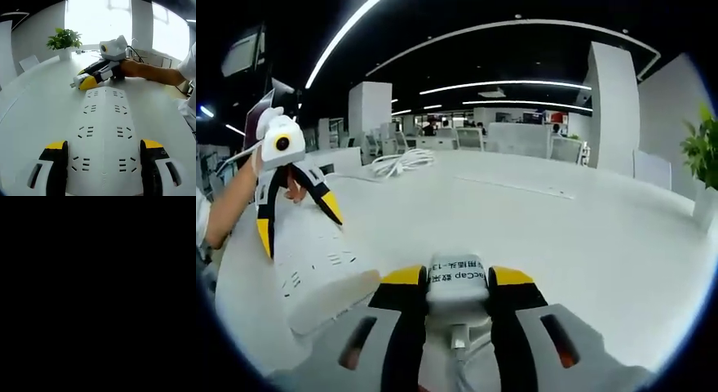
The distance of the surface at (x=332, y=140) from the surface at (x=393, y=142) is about 3080 millimeters.
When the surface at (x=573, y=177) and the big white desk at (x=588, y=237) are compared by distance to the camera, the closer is the big white desk at (x=588, y=237).
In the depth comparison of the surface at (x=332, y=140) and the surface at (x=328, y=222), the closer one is the surface at (x=328, y=222).
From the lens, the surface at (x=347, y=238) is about 179 millimeters away.
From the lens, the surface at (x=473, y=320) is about 79 millimeters away.
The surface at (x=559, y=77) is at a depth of 3041 millimeters.
